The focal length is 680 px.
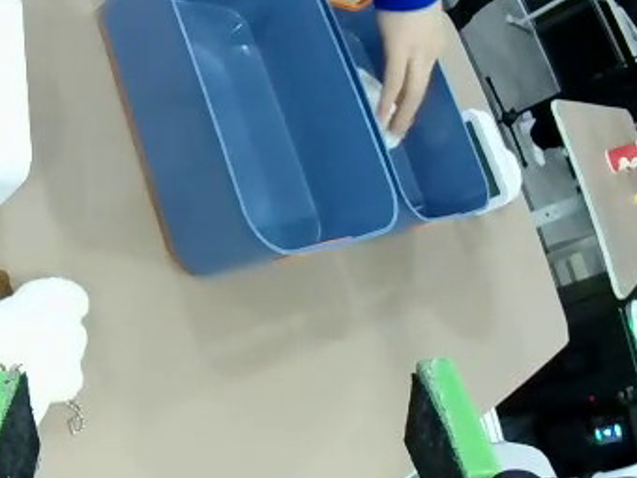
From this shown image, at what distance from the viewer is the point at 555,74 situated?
464.7 centimetres

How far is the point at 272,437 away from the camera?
1.772 feet

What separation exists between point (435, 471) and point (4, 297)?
1.146ft

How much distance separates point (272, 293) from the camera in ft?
1.936

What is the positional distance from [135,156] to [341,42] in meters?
0.232

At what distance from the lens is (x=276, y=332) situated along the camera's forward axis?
580mm

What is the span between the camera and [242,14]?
0.662m

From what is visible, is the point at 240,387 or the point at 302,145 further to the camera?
the point at 302,145

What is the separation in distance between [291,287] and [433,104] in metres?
0.316

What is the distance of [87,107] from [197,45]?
0.149 meters

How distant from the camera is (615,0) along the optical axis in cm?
353.7

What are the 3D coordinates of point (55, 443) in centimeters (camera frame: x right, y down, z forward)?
(-16.5, 13.3, 39.9)

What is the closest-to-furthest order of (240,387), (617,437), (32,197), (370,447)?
(32,197) < (240,387) < (370,447) < (617,437)

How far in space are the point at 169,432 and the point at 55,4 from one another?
350mm

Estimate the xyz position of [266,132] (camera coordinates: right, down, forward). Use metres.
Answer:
(-0.048, -0.102, 0.641)

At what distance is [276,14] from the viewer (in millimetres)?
651

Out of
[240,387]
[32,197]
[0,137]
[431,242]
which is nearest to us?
[0,137]

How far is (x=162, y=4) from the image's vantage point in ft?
1.559

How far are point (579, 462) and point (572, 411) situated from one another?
291mm

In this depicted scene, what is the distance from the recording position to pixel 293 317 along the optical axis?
60.3 centimetres

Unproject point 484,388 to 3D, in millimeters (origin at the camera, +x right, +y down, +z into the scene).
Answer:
(210, 187, 825)

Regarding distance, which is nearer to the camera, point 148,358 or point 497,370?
point 148,358

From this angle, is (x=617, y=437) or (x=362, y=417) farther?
(x=617, y=437)
